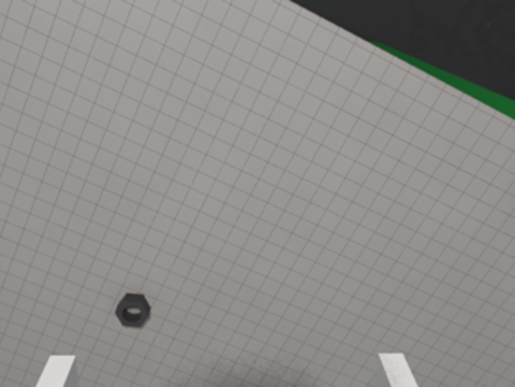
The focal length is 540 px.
**Is the nut inside 200 mm of the manipulator's finger tips?
Options: No | Yes**
No

**Is the surface at (384,235) inside 700 mm of the manipulator's finger tips?
Options: Yes | No**
Yes

**Is the surface at (35,271) inside 160 mm of the manipulator's finger tips?
Options: No | Yes**
No

